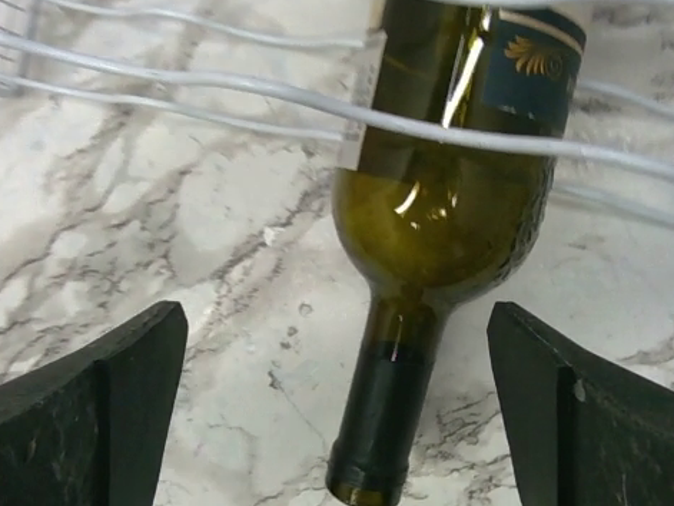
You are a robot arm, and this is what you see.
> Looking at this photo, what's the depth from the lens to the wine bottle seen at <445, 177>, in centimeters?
18.2 centimeters
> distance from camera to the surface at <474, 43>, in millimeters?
174 millimeters
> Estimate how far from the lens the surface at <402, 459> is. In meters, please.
0.209 meters
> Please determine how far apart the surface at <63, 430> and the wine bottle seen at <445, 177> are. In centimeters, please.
12.5 centimeters
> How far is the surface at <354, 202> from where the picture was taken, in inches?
7.7 inches
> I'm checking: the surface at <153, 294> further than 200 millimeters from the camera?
Yes
